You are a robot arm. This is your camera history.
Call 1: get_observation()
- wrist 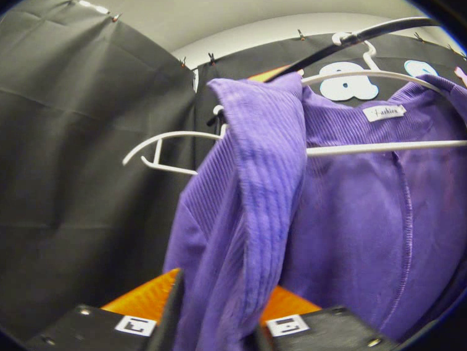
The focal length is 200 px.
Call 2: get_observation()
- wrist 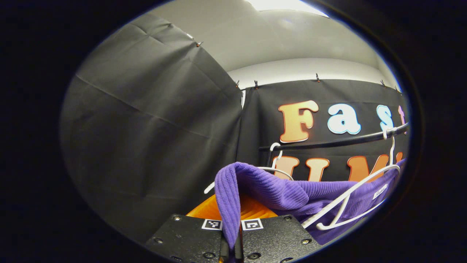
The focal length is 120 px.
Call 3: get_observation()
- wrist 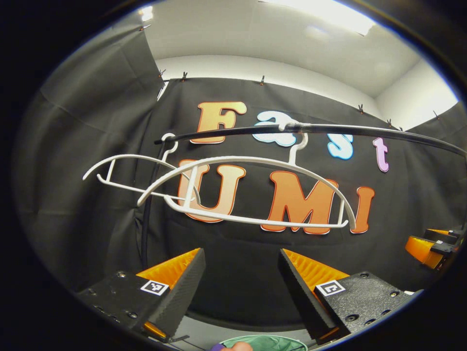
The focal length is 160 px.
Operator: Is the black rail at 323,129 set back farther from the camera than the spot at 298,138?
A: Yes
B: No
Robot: B
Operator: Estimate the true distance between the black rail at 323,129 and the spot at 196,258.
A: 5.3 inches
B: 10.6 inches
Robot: B
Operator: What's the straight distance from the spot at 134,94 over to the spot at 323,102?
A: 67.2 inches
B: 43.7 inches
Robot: B
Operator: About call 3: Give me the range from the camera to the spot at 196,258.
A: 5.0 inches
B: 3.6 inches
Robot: A
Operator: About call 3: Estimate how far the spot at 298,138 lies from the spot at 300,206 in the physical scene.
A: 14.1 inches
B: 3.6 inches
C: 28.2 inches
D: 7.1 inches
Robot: A
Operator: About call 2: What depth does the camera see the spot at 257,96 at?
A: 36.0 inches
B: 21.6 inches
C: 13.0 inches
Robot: A
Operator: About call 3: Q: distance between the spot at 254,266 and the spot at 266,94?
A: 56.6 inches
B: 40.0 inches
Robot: B
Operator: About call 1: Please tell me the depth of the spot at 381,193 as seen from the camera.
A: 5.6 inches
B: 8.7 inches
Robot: A
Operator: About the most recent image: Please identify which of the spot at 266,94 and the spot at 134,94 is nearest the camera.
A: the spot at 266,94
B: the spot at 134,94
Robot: B
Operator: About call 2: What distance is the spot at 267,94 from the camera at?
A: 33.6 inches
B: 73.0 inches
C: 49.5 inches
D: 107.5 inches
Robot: A
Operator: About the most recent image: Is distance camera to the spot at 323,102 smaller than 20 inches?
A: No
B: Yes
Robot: A
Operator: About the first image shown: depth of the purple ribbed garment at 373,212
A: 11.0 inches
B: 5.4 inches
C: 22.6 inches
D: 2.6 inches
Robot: B
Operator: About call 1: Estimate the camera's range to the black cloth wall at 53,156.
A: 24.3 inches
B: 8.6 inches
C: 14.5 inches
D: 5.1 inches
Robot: C
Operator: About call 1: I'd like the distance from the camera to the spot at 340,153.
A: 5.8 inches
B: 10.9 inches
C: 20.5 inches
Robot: A
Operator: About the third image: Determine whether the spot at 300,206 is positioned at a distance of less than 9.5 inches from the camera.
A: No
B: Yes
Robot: A
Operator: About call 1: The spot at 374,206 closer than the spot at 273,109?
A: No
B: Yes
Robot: A
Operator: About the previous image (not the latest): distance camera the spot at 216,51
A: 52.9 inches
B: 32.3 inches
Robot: A
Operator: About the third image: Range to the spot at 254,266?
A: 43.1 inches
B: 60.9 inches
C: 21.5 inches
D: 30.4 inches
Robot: C
